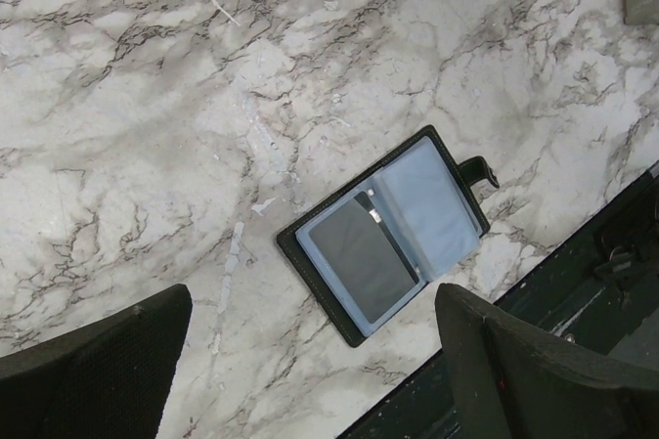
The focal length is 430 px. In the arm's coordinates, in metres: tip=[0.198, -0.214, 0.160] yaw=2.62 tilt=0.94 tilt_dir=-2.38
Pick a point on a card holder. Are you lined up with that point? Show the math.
Card holder: pixel (388, 234)
Spot straight below the gripper: (241, 270)
Error right in the image ≈ 0.108 m
Error up in the image ≈ 0.025 m
Image right, in the arm's axes = (cos(yaw), sin(yaw)) = (cos(2.62), sin(2.62)) = (-0.867, 0.498)
Image up, in the arm's axes = (-sin(yaw), cos(yaw)) = (-0.498, -0.867)
Move = error right × image right + error up × image up = 0.108 × (-0.867, 0.498) + 0.025 × (-0.498, -0.867) = (-0.106, 0.032) m
Goal = tip + move = (0.198, -0.214) + (-0.106, 0.032) = (0.092, -0.182) m
Distance to move = √((-0.106)² + 0.032²) = 0.111 m
Lined up (within 0.02 m)? 0.111 ≥ 0.02, so no
